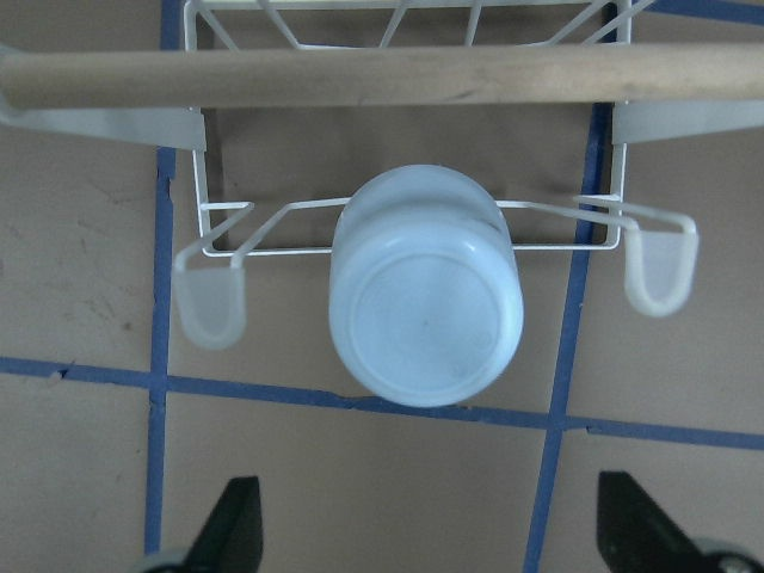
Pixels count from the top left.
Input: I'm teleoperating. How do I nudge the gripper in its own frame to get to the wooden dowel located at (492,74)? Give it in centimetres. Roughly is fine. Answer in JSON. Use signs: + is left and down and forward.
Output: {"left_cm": -1, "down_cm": -11, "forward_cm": -2}
